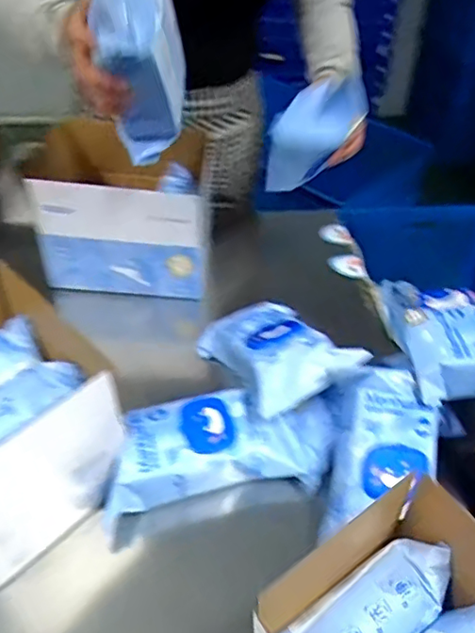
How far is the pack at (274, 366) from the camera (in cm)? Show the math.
Edges: (197, 341), (371, 357)
Physical size ≈ 24.5 cm
Size in the image = sqrt((371 - 197)^2 + (357 - 341)^2) = 175 px
Focal length ≈ 580 px
Depth = focal length * physical size / size in the image = 580 * 24.5 / 175 = 81.2 cm
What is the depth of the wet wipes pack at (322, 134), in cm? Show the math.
Edges: (362, 82), (264, 181)
Physical size ≈ 20.2 cm
Size in the image = sqrt((362 - 264)^2 + (181 - 82)^2) = 139 px
Depth = focal length * physical size / size in the image = 580 * 20.2 / 139 = 84.3 cm
